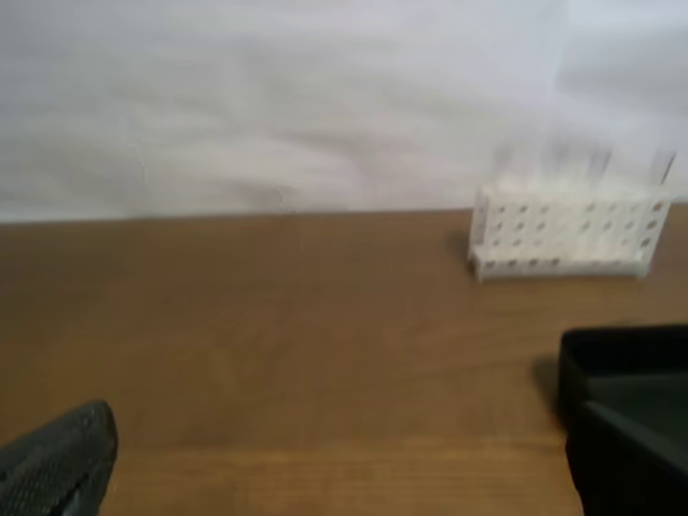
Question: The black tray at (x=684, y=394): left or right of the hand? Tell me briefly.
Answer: Easy: right.

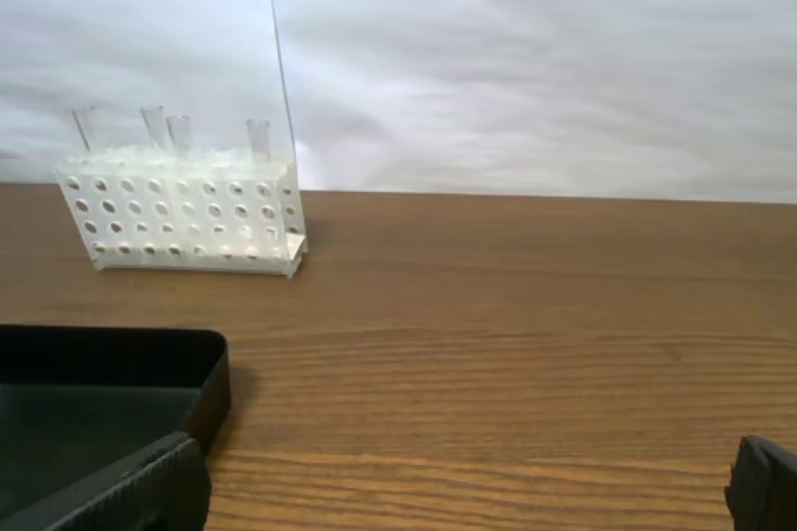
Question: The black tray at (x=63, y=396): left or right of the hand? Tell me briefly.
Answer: Easy: left.

